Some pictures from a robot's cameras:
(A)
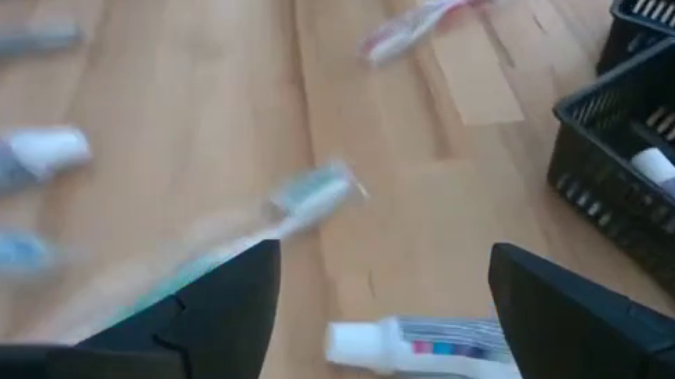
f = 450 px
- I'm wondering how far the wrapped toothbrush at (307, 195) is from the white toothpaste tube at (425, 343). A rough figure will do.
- Just about 9 centimeters.
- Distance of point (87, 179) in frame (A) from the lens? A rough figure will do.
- The camera is 24 centimeters from point (87, 179) in frame (A).
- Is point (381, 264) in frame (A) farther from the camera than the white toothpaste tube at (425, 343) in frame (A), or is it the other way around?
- Point (381, 264) in frame (A) is further.
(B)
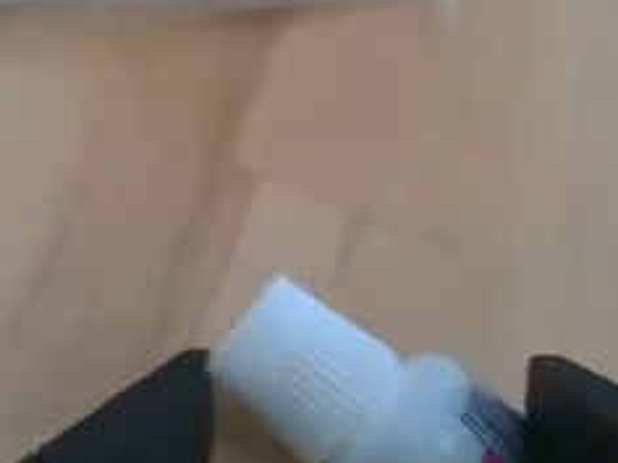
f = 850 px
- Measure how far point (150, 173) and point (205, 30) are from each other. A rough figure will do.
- 3 centimeters or so.
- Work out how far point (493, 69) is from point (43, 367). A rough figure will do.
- Roughly 9 centimeters.
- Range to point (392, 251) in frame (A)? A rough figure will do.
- About 22 centimeters from the camera.
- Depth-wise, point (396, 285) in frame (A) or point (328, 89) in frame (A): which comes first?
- point (396, 285) in frame (A)
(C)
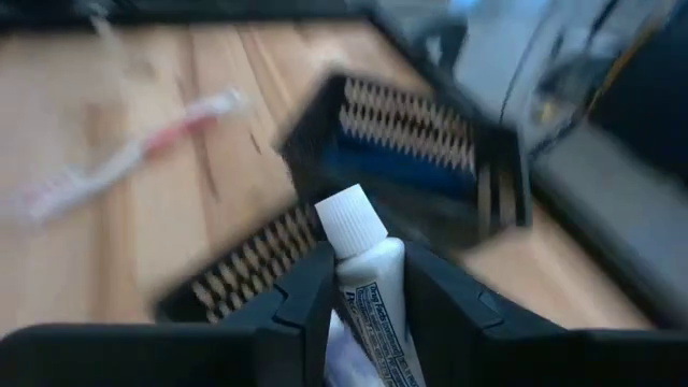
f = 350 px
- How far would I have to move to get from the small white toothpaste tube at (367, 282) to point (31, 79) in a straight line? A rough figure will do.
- roughly 35 centimeters
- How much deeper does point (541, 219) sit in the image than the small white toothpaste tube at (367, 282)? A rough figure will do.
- Estimated 19 centimeters.
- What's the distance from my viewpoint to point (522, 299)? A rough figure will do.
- Its depth is about 23 centimeters.
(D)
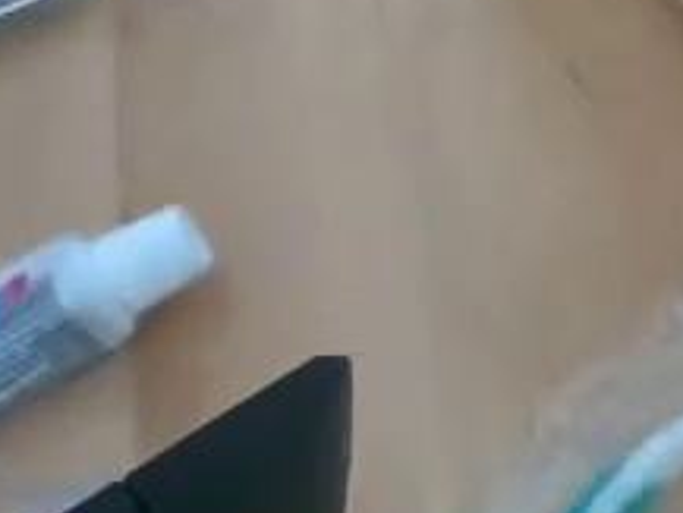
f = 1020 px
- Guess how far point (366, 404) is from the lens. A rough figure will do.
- About 20 centimeters.
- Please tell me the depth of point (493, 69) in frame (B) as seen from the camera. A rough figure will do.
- About 14 centimeters.
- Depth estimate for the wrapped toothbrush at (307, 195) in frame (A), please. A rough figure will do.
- Estimated at 22 centimeters.
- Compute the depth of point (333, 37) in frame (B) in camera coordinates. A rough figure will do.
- It's 14 centimeters away.
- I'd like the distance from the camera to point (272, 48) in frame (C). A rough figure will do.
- Point (272, 48) in frame (C) sits about 38 centimeters away.
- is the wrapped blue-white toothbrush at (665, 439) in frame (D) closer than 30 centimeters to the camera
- Yes.
